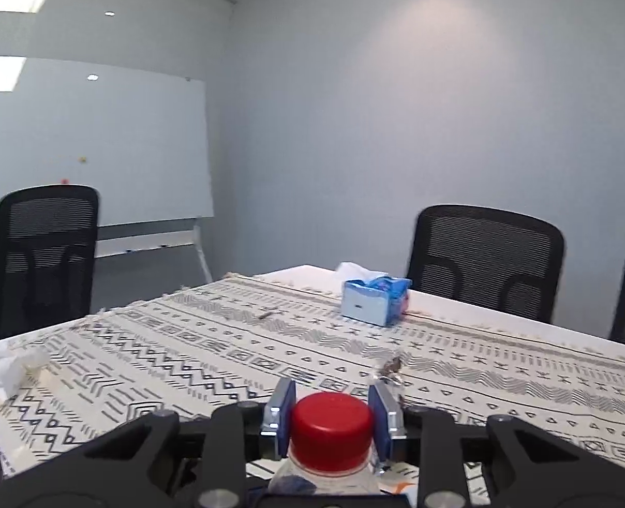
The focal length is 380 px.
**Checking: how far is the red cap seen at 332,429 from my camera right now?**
0.10 meters.

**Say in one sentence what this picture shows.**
My gripper is holding a bottle by its red cap over a table with a patterned cloth, in a room with black chairs and a whiteboard.

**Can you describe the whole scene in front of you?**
I'm looking across a white table covered with a cream cloth printed with black geometric patterns, and a blue tissue box sits on it. Black mesh-backed chairs stand around the table, with a whiteboard on the left and plain pale walls behind. Close to me, the two jaws of my gripper are on either side of a red bottle cap.

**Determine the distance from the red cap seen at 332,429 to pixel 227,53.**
2.88 meters.

